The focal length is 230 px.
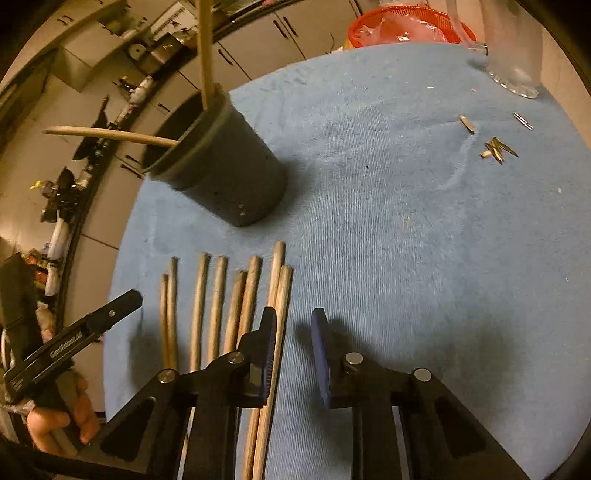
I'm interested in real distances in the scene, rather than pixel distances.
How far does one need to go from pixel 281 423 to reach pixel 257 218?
16.1cm

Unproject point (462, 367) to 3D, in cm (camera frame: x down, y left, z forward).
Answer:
(6.5, -9.9, 9.1)

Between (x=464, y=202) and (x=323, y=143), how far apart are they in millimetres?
130

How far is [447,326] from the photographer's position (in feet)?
0.339

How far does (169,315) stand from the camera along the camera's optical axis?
0.204 m

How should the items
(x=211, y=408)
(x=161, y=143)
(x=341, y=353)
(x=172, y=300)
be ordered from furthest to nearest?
(x=172, y=300) → (x=161, y=143) → (x=341, y=353) → (x=211, y=408)

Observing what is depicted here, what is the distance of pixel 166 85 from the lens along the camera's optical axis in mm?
912

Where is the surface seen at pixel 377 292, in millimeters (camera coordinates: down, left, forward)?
(23, -52, 129)

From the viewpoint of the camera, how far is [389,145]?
15.5 centimetres

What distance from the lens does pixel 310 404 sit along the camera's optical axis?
0.406 ft

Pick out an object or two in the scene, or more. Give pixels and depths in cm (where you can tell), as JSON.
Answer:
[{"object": "chopsticks", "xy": [218, 307], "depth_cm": 17.7}, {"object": "clear glass", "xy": [513, 48]}, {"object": "dark cup", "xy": [236, 177], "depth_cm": 14.7}]

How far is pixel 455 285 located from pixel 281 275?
0.116m

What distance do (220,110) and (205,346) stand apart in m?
0.181

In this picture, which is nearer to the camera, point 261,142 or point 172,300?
point 261,142

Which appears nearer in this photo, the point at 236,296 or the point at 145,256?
the point at 236,296

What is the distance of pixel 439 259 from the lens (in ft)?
0.383

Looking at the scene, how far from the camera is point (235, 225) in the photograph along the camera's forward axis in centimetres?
19.2

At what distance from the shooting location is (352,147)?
171 millimetres
